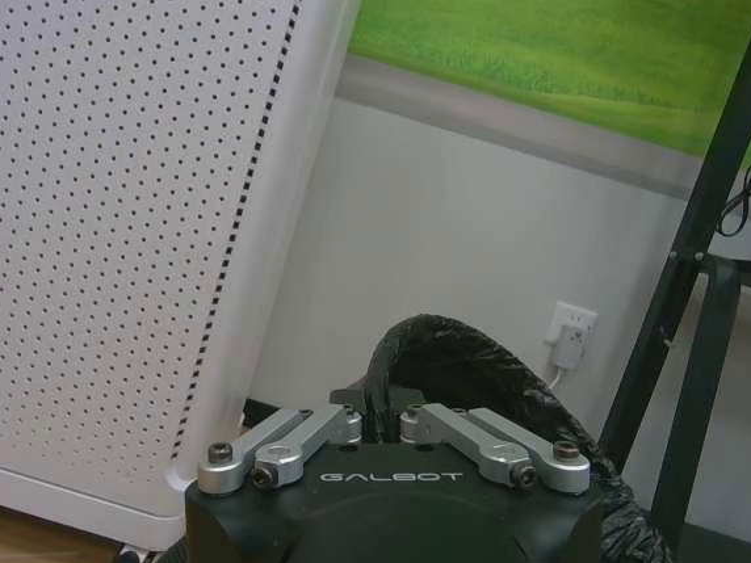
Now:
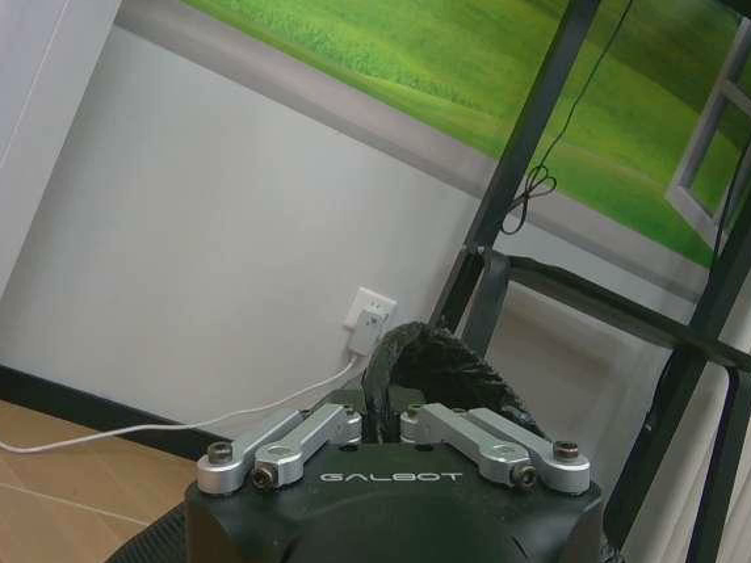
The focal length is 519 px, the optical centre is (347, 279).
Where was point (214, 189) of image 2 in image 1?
[411, 224]
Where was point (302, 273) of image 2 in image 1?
[500, 294]
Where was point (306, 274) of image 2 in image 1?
[504, 295]
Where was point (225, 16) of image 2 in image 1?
[406, 63]
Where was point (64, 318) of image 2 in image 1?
[291, 354]
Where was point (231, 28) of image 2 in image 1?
[413, 73]
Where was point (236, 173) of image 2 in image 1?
[430, 207]
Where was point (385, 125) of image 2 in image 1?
[570, 139]
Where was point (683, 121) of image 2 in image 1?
out of view
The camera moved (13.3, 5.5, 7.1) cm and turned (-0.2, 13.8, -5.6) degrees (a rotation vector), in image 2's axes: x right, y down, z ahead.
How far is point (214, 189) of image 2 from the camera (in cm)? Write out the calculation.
In image 1: (411, 224)
Lens distortion: small
Corrected for the turn = (411, 224) rotated by (0.2, -13.8, 5.6) degrees = (291, 223)
Parallax in x = 291 − 214 = 77 px
Pixels from centre = 291 − 347 = -56 px
Depth = (focal length × move right − pixels from centre × move ahead) / parallax = (519 × 13.3 − (-56) × 7.1) / 77 = (6902.7 − (-397.6)) / 77 = 7300.3 / 77 = 94.8 cm
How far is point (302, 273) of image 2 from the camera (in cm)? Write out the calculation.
In image 1: (500, 294)
Lens distortion: small
Corrected for the turn = (500, 294) rotated by (0.2, -13.8, 5.6) degrees = (369, 300)
Parallax in x = 369 − 302 = 67 px
Pixels from centre = 369 − 347 = 22 px
Depth = (focal length × move right − pixels from centre × move ahead) / parallax = (519 × 13.3 − 22 × 7.1) / 67 = (6902.7 − 156.2) / 67 = 6746.5 / 67 = 100.7 cm
